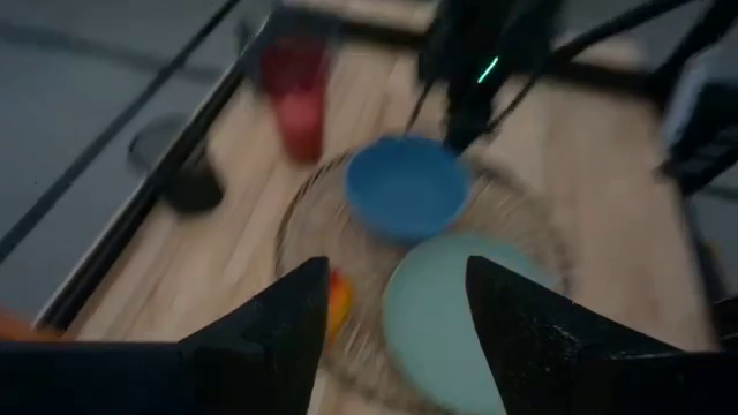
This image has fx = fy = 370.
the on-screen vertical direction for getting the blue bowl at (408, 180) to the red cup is up
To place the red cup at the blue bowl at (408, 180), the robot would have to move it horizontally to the right in the image.
